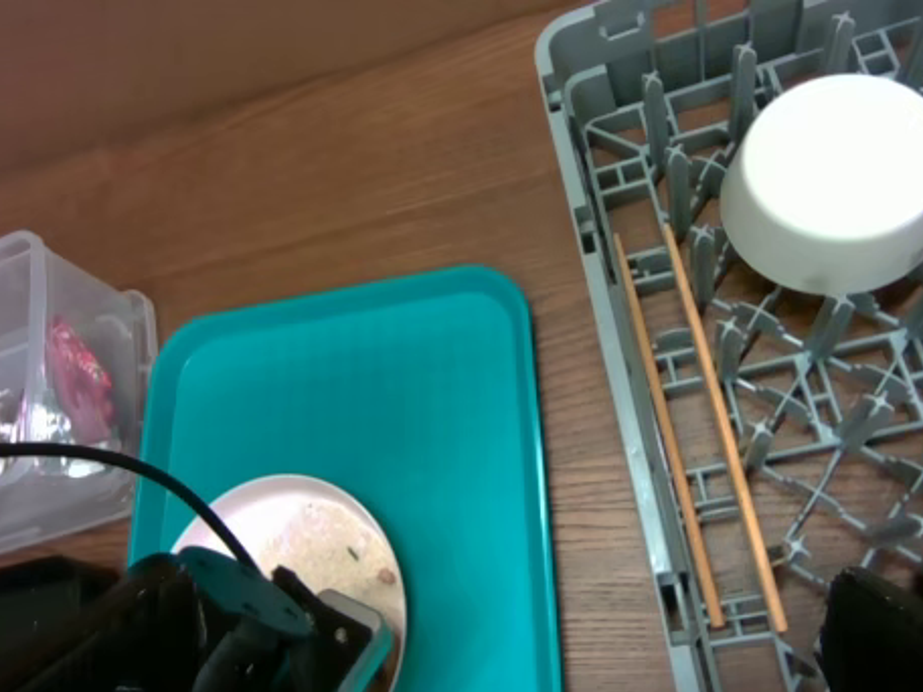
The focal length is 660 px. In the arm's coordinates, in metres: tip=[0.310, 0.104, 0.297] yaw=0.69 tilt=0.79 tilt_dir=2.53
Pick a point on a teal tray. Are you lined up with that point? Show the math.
Teal tray: at (361, 387)
Spot straight below the gripper: (648, 587)
Gap right in the picture: about -0.195 m
Gap up in the picture: about 0.135 m
Picture right, in the arm's axes = (cos(yaw), sin(yaw)) = (cos(0.69), sin(0.69)) = (0.771, 0.637)
Picture up, in the arm's axes = (-sin(yaw), cos(yaw)) = (-0.637, 0.771)
Move = gap right * picture right + gap up * picture up = -0.195 * (0.771, 0.637) + 0.135 * (-0.637, 0.771) = (-0.236, -0.020) m
New position = tip + move = (0.310, 0.104) + (-0.236, -0.020) = (0.074, 0.084) m
Distance to move = sqrt((-0.236)^2 + (-0.020)^2) = 0.237 m
Lined up (within 0.02 m)? 0.237 >= 0.02, so no
